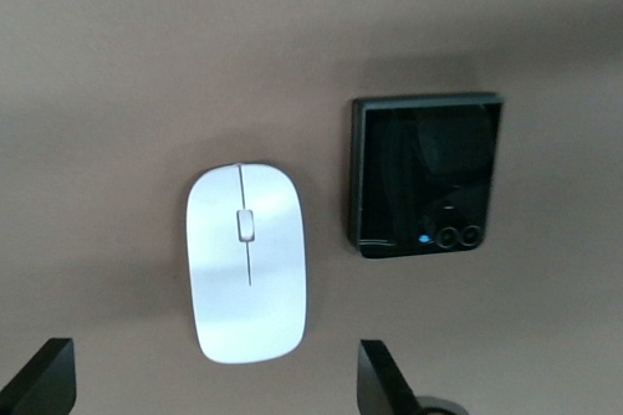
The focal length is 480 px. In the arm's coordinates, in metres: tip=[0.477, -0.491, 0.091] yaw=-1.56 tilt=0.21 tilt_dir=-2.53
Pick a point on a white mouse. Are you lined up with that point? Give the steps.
White mouse: pixel (246, 259)
Where the gripper would land: (206, 272)
Offset right in the image ≈ 0.020 m
Offset up in the image ≈ 0.007 m
Image right, in the arm's axes = (cos(yaw), sin(yaw)) = (cos(-1.56), sin(-1.56)) = (0.011, -1.000)
Image up, in the arm's axes = (-sin(yaw), cos(yaw)) = (1.000, 0.011)
Move = offset right · image right + offset up · image up = 0.020 · (0.011, -1.000) + 0.007 · (1.000, 0.011) = (0.007, -0.020) m
Goal = tip + move = (0.477, -0.491) + (0.007, -0.020) = (0.484, -0.511) m
Distance to move = √(0.007² + (-0.020)²) = 0.021 m
Lined up (within 0.02 m)? 0.021 ≥ 0.02, so no
